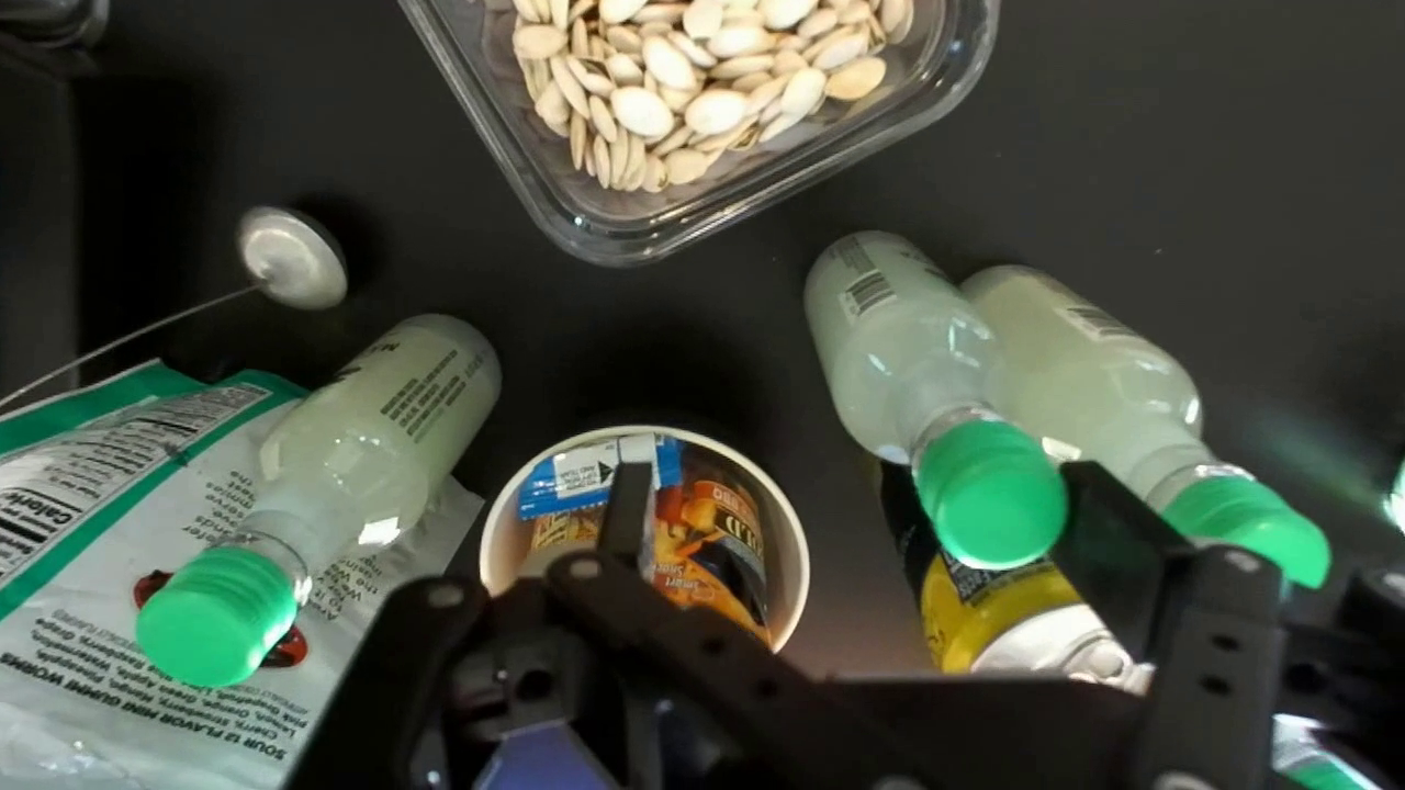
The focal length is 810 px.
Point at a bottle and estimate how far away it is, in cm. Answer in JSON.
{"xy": [363, 448], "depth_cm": 22.6}
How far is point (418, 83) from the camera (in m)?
0.287
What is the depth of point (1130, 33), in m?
0.273
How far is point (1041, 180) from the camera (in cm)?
29.3
